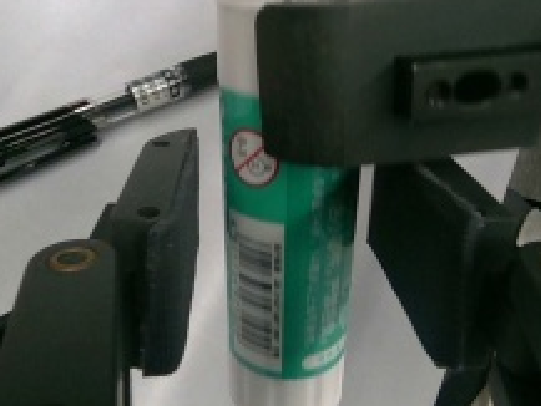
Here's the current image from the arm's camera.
Which is nearer to us in this shot, the glue stick @ column 287, row 282 or the surface at column 208, row 285?
Depth-wise, of the glue stick @ column 287, row 282 and the surface at column 208, row 285, the nearer is the glue stick @ column 287, row 282.
Which is nearer to us in this shot, the surface at column 268, row 280 or the surface at column 158, row 315?
Depth-wise, of the surface at column 268, row 280 and the surface at column 158, row 315, the nearer is the surface at column 158, row 315.
Which is nearer to us in this shot, the surface at column 484, row 270 or the surface at column 230, row 170?
Depth-wise, of the surface at column 484, row 270 and the surface at column 230, row 170, the nearer is the surface at column 484, row 270.
